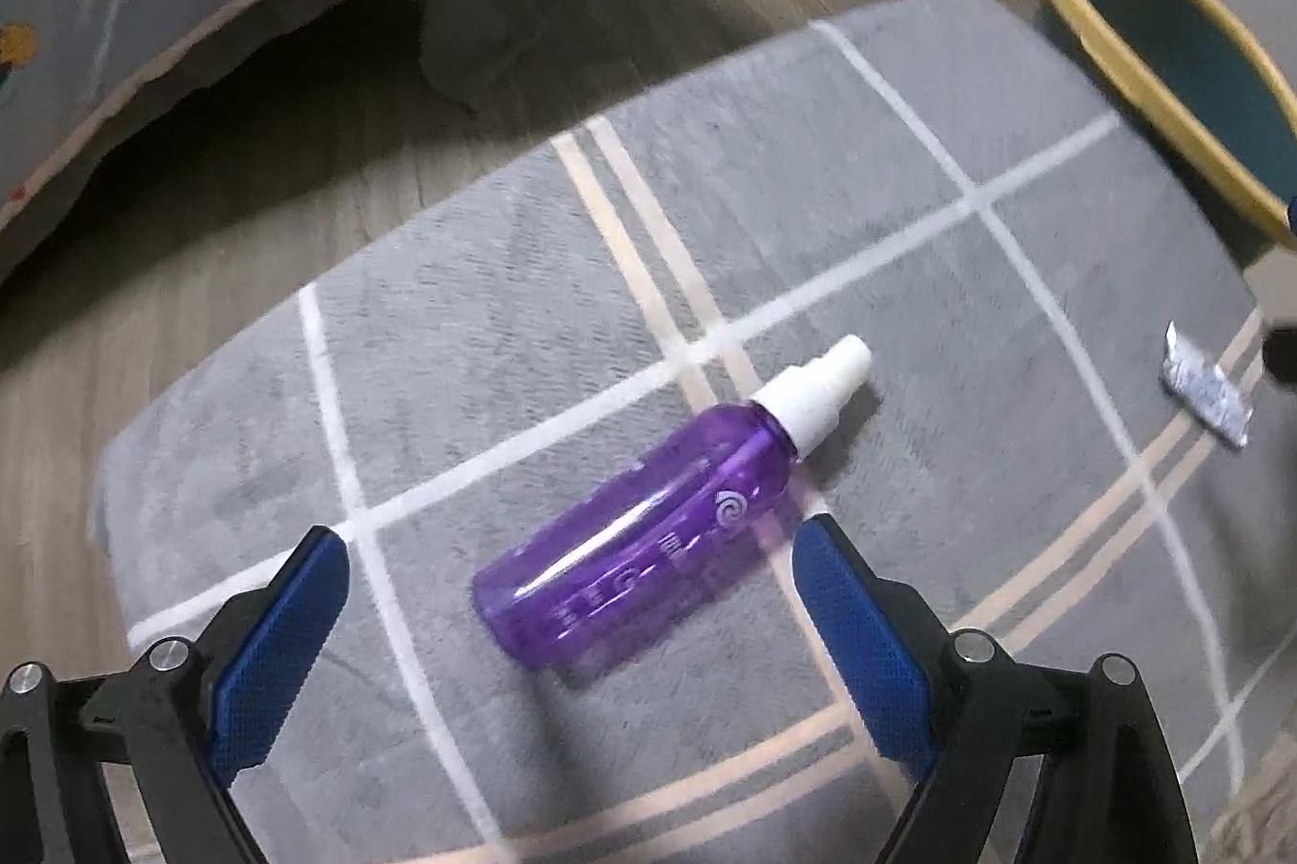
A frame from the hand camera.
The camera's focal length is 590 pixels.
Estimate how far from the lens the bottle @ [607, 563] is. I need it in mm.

136

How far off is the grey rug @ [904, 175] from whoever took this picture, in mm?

184

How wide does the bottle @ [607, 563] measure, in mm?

31

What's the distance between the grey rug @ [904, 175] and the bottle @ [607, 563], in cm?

17.1

